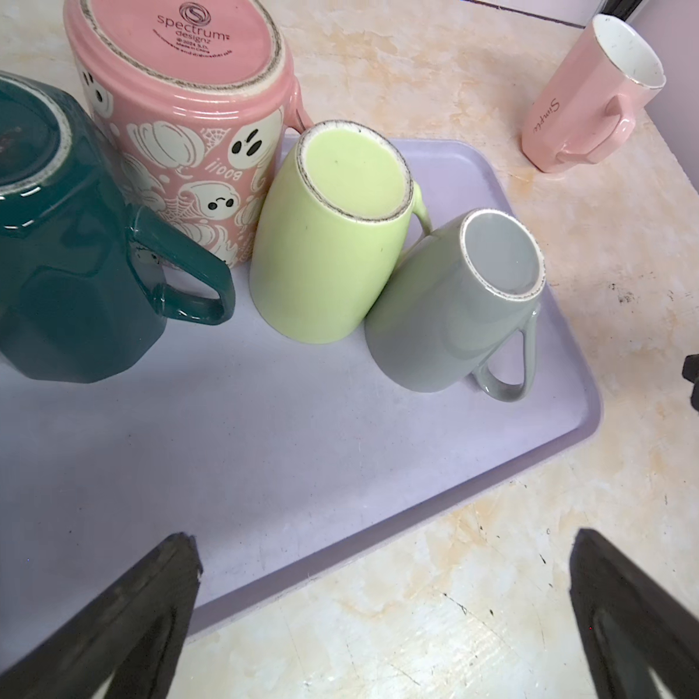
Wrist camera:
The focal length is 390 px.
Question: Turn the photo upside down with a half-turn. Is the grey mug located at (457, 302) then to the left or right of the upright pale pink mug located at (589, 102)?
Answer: right

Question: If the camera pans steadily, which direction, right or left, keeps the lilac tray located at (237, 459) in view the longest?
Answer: left

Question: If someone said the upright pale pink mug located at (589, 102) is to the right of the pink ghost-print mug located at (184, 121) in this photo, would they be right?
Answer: yes

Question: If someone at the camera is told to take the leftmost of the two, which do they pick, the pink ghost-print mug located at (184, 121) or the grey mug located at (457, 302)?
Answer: the pink ghost-print mug

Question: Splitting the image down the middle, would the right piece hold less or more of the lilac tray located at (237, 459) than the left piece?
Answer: less

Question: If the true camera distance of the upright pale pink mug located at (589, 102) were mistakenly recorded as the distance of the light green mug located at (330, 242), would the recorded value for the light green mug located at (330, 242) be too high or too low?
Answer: too high

